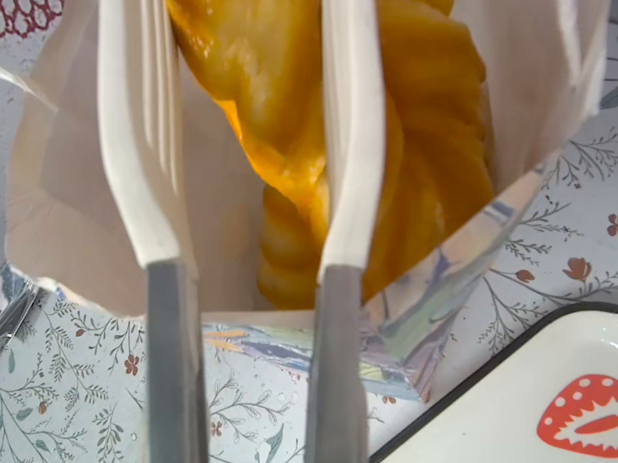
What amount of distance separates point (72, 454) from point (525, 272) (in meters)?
0.429

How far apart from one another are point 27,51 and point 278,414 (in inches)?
18.78

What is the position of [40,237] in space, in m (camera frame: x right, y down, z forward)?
(-0.090, 0.002, 0.136)

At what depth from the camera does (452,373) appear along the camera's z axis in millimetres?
330

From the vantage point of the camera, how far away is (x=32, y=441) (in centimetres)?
41.3

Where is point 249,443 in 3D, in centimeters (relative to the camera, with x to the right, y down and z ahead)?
(-5.1, 16.5, 35.4)

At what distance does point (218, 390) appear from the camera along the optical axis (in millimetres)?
377

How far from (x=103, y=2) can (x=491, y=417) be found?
0.319 meters

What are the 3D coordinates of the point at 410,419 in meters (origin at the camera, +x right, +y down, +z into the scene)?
(0.072, 0.129, 0.326)

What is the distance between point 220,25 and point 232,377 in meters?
0.318

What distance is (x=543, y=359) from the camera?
1.021ft

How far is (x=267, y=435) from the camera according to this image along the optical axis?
0.352 metres

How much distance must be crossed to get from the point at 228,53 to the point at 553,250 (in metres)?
0.307

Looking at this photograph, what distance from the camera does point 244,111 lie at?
0.364ft

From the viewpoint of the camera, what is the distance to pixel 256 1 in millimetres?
110

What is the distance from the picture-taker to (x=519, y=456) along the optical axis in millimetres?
299

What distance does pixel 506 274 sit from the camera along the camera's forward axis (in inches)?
13.55
